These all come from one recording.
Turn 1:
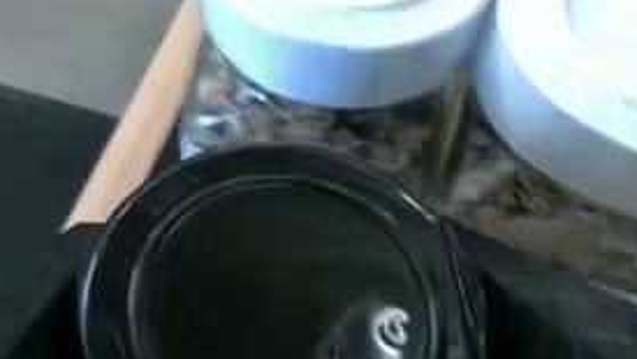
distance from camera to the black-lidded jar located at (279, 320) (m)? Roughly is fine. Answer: The camera is 0.08 meters from the black-lidded jar located at (279, 320).
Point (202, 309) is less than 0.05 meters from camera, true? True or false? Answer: false
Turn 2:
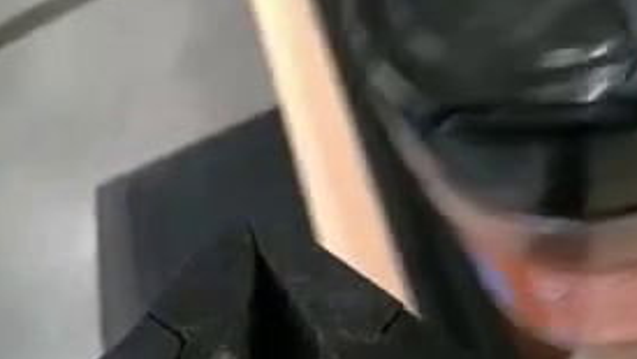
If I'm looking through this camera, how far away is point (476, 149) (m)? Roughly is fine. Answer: Around 0.09 meters.
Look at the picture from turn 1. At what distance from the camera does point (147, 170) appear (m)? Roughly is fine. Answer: That's 0.24 meters.
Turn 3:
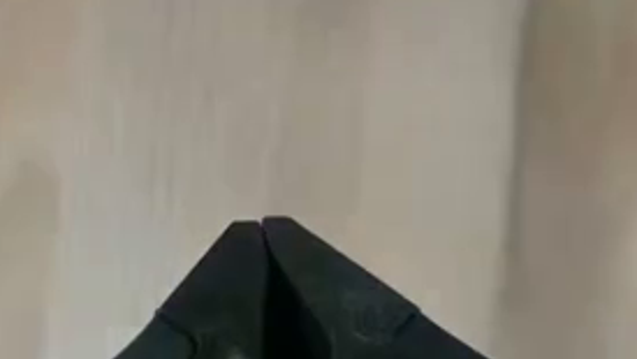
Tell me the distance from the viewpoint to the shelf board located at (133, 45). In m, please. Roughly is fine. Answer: 0.20 meters, roughly.
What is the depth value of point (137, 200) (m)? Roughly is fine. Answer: I'd estimate 0.20 meters.
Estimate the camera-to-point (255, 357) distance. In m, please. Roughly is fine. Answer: Roughly 0.07 meters.
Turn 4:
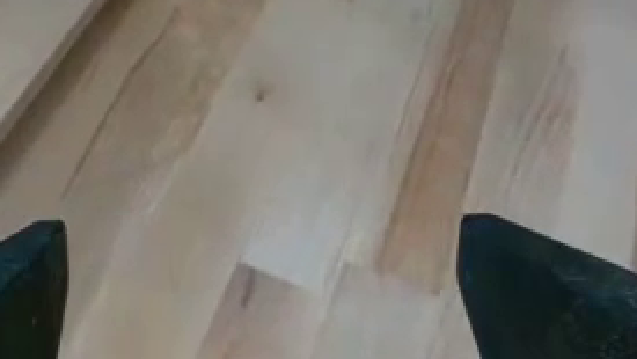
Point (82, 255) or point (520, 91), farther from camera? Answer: Point (520, 91), by depth.
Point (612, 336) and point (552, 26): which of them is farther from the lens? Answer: Point (552, 26) sits farther back.
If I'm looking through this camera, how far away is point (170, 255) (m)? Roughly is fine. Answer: Approximately 0.34 meters.
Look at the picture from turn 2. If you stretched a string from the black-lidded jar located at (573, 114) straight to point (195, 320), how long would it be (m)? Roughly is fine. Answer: I'd say 0.05 meters.
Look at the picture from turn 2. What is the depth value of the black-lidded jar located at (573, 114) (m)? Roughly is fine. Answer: 0.08 meters or so.
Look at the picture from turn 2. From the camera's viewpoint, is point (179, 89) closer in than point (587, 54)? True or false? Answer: false
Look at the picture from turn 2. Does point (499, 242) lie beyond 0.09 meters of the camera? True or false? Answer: true
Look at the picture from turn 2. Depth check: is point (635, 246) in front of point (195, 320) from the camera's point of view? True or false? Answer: false
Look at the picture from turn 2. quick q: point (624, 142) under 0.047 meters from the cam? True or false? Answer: false
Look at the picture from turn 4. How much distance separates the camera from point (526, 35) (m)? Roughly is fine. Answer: Estimated at 0.44 meters.
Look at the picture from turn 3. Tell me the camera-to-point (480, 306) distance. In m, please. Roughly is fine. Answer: Its depth is about 0.27 meters.
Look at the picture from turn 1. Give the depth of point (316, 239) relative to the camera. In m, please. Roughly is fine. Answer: The camera is 0.09 meters from point (316, 239).
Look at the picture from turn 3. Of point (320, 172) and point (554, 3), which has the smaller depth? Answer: Point (320, 172).
